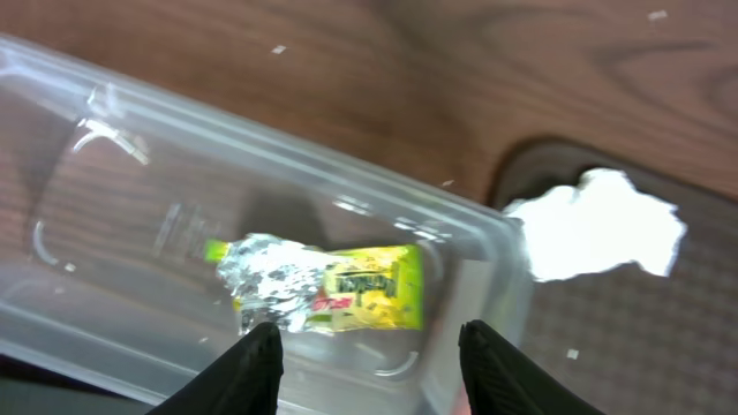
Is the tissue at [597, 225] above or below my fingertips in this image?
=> In the image, the tissue at [597, 225] is above the fingertips.
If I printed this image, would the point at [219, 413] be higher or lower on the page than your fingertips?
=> In the image, the point at [219, 413] appears lower than the fingertips.
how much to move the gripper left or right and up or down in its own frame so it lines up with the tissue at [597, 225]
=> Move 6.3 inches right and 2.2 inches down.
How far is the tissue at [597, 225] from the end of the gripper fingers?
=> 9.2 inches, roughly.
